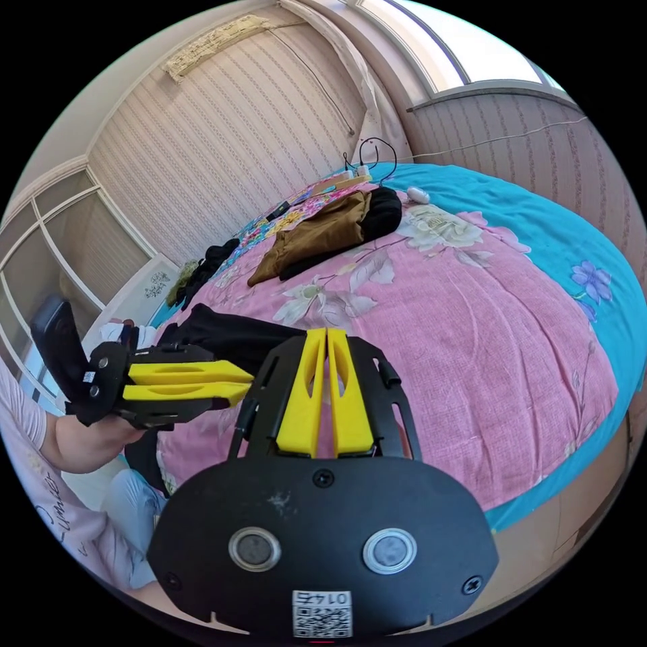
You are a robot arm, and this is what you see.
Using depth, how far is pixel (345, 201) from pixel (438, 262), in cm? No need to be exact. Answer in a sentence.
Pixel (345, 201) and pixel (438, 262) sit about 28 cm from each other.
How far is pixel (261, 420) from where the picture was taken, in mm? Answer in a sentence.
Relative to the camera, pixel (261, 420) sits at a depth of 65 mm.
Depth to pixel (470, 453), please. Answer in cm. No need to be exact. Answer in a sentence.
Along the camera's viewing axis, pixel (470, 453) is 8 cm out.
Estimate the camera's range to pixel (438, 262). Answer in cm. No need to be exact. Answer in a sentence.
Pixel (438, 262) is at a depth of 19 cm.
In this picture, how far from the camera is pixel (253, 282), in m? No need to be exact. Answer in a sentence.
The z-distance from the camera to pixel (253, 282) is 0.43 m.
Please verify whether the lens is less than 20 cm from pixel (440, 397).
Yep.
